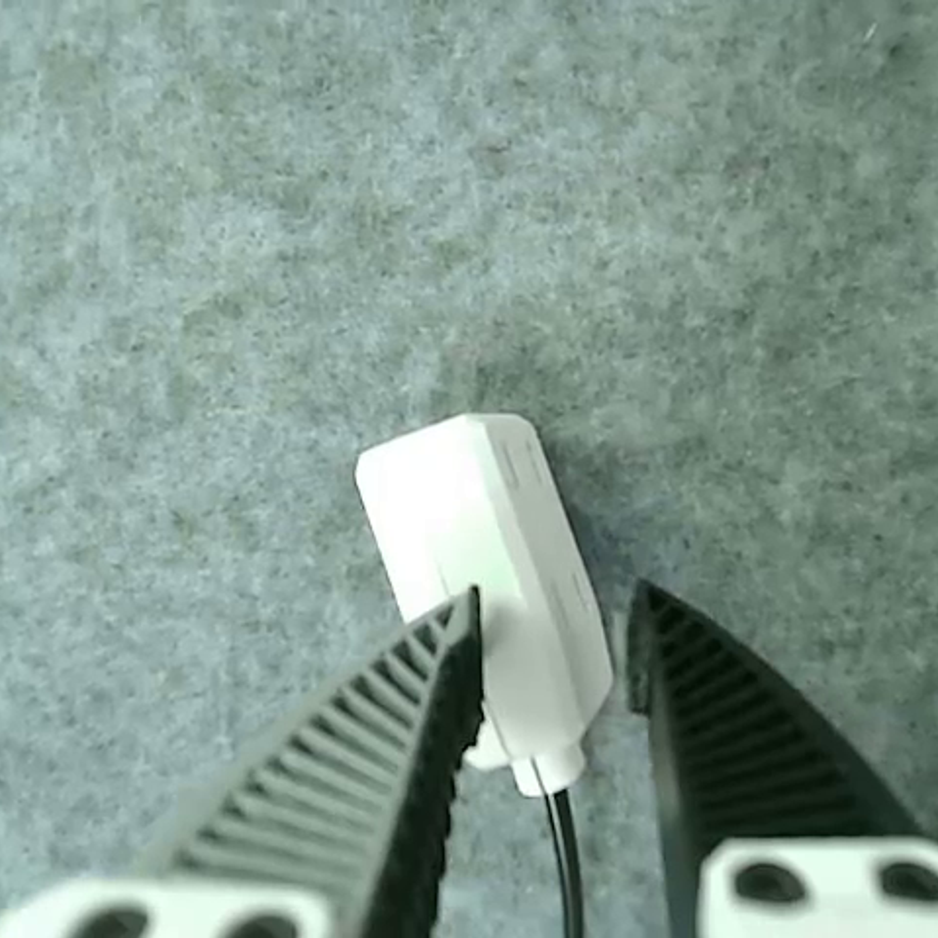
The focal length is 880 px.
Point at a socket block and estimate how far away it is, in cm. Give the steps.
Location: (482, 568)
Endpoints: (434, 426), (563, 787)
Span in pixels = √((563 − 434)² + (787 − 426)²) = 383 px
Real span ≈ 5.9 cm
Distance from the camera = focal length × real span / span in pixels = 880 × 5.9 / 383 = 13.6 cm
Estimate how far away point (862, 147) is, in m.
0.15
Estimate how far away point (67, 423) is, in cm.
15.6
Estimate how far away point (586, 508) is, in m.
0.15
